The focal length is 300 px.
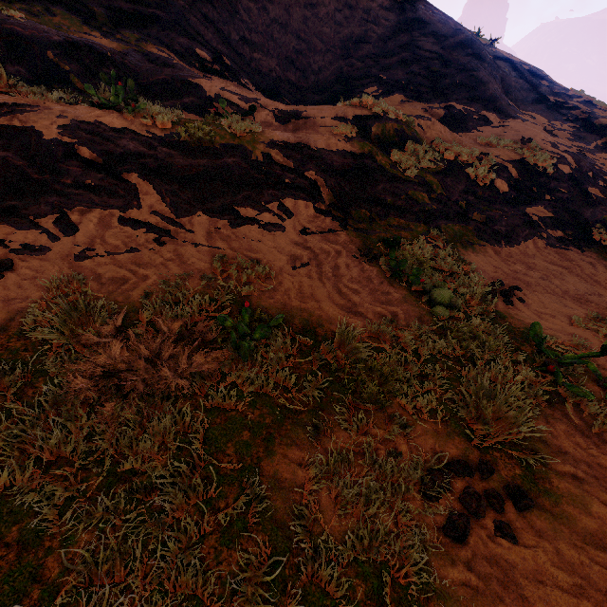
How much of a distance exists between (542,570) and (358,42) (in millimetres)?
15682

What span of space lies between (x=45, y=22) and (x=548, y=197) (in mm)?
12590

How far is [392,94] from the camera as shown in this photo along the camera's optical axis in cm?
1098

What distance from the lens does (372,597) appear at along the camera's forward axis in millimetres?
1575

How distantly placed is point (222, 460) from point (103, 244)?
10.2ft

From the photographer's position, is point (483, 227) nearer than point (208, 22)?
Yes

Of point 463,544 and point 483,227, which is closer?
point 463,544

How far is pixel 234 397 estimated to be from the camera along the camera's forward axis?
96.7 inches

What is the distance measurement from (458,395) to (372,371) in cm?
88

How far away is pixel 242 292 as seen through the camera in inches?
144

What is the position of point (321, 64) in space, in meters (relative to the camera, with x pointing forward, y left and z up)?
(11.64, -0.71, 9.15)

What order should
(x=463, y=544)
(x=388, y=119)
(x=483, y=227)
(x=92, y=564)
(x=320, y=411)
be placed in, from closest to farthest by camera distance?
(x=92, y=564)
(x=463, y=544)
(x=320, y=411)
(x=483, y=227)
(x=388, y=119)

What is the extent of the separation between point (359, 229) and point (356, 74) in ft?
32.0

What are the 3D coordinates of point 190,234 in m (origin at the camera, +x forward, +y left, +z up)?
(4.20, 1.57, 0.95)

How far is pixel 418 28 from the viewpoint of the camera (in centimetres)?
1267

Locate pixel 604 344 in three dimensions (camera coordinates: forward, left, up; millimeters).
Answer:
(3258, -3232, -443)

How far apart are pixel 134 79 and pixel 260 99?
2.80 meters

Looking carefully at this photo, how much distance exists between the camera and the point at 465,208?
23.2 feet

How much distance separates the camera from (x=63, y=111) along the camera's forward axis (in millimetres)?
4445

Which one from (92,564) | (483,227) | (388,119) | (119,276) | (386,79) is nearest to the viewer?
(92,564)

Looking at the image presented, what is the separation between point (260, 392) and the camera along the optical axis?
265 cm

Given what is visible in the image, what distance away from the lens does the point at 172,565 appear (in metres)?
1.56

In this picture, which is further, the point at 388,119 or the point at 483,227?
the point at 388,119
